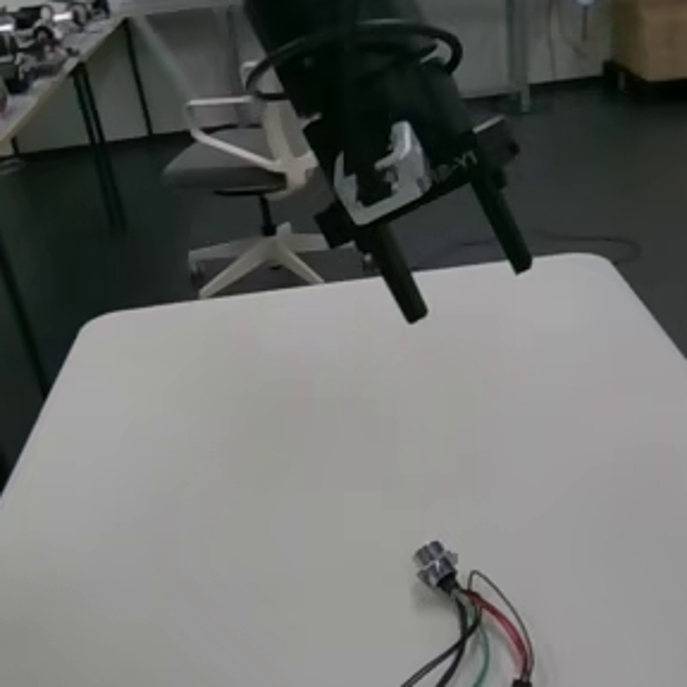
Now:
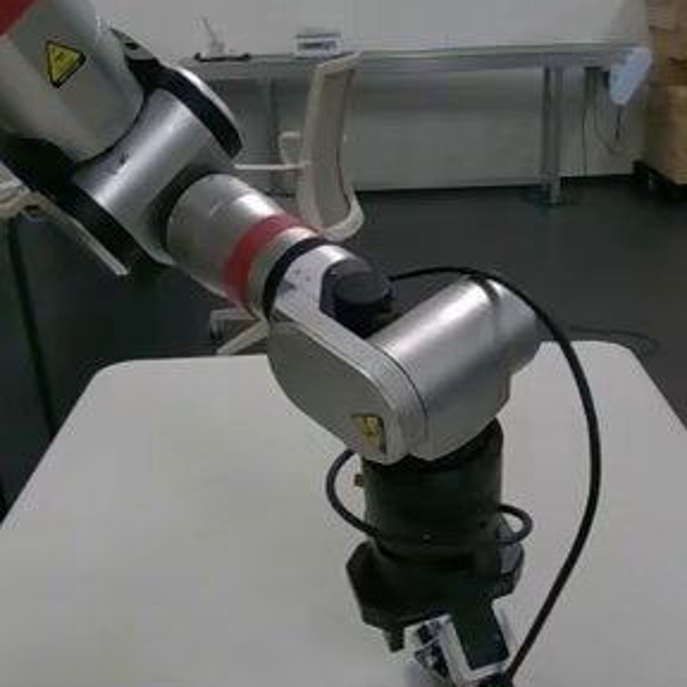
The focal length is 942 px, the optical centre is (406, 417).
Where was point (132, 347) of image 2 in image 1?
[116, 298]
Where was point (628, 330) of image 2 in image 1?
[607, 237]
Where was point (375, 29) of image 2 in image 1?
out of view
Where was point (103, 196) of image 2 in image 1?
moved
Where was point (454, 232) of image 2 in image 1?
hidden
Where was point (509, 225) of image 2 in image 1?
hidden
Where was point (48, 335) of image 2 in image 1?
[28, 290]
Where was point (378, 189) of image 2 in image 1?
hidden
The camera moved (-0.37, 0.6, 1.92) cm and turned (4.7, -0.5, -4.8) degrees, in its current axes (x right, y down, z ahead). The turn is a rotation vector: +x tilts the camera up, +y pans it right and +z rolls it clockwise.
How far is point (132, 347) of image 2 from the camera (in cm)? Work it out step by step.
Same point in image 1: (116, 298)
Lens distortion: small
Corrected for the turn = (116, 298) rotated by (-4.7, 0.5, 4.8) degrees = (135, 353)
Parallax in y = 353 − 347 = 6 px, too small to triangulate
Depth by eye ≈ 320.5 cm
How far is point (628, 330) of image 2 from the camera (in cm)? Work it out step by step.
Same point in image 1: (607, 237)
Lens distortion: small
Corrected for the turn = (607, 237) rotated by (-4.7, 0.5, 4.8) degrees = (624, 333)
Parallax in x = 624 − 628 = -4 px, too small to triangulate
Depth by eye ≈ 330.6 cm
